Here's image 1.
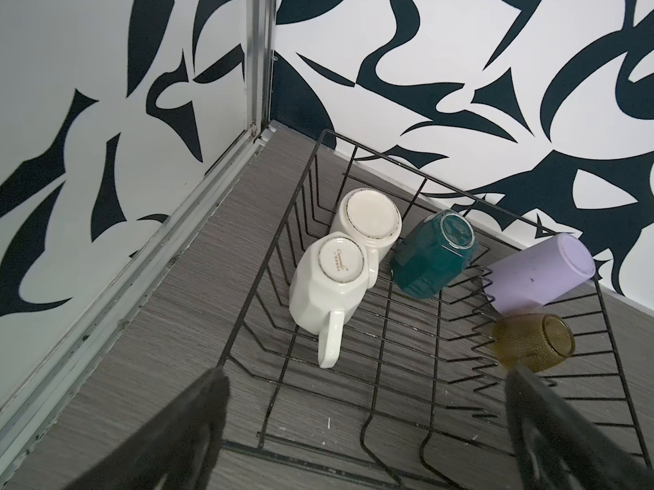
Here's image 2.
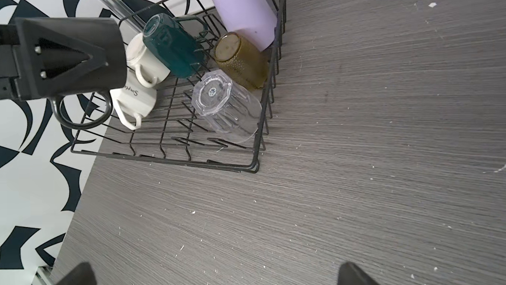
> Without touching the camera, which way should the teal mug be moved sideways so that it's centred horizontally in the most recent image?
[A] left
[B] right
B
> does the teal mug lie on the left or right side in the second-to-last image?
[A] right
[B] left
A
